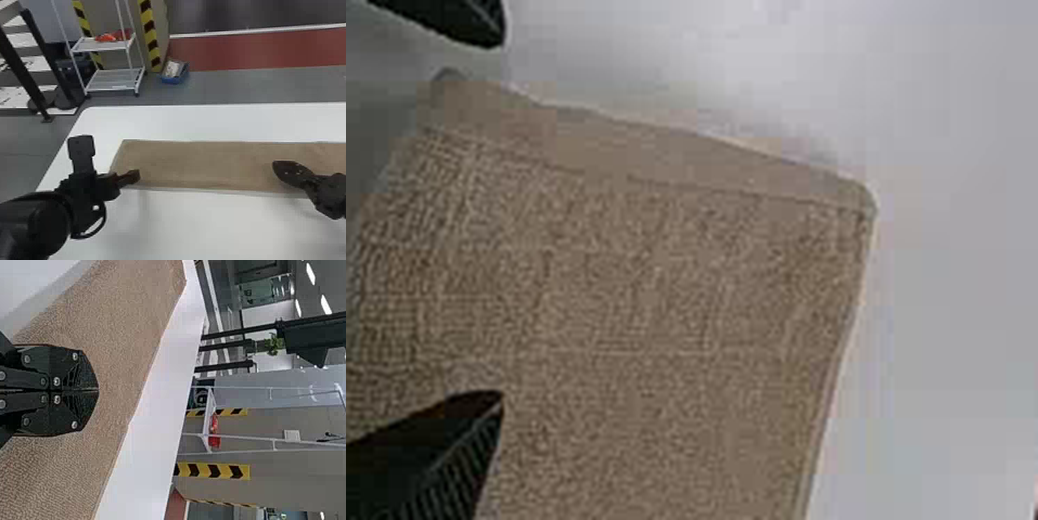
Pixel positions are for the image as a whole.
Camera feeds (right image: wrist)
Input: By how much does the camera's distance to the spot at pixel (660,258) exceed its distance to the spot at pixel (406,314)?
[1] 3.5 centimeters [2] 6.3 centimeters
Output: 1
Input: What distance is the spot at pixel (375,160) from the camera at?
[1] 19.8 centimeters [2] 9.2 centimeters [3] 42.9 centimeters [4] 92.8 centimeters
Output: 1
Input: Give an estimate of the distance between the spot at pixel (484,250) and the towel at (632,289).
[1] 9.1 centimeters [2] 4.5 centimeters
Output: 2
